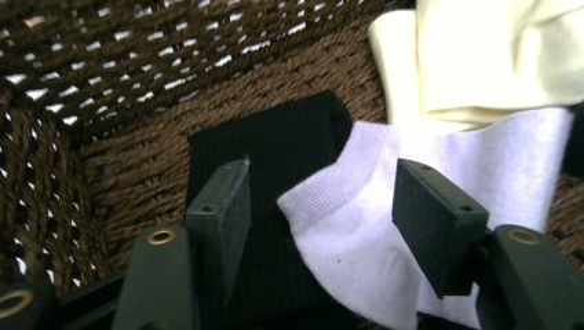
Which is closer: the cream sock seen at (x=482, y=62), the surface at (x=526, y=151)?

It's the surface at (x=526, y=151).

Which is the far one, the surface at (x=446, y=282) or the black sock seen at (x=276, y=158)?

The black sock seen at (x=276, y=158), I'd say.

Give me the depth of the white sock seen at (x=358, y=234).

The camera is 122 millimeters from the white sock seen at (x=358, y=234).

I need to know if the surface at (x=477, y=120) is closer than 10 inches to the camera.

yes

